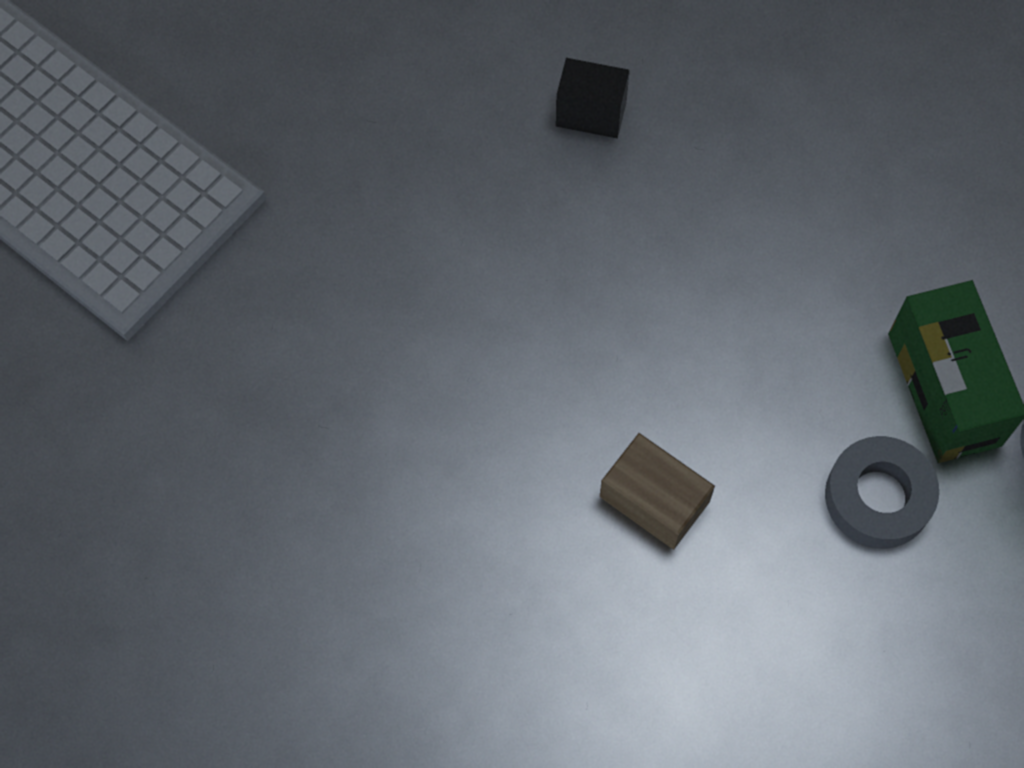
> Depth reading at pixel (x=527, y=704) in metres? Answer in JSON.
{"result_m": 0.944}
> Quick sanity check: the box located at (x=956, y=371) more than 0.69 m out from the camera? Answer in JSON.
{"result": true}
> Does the block located at (x=656, y=490) fall at a range of less than 0.7 m from the camera? Answer in JSON.
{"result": false}
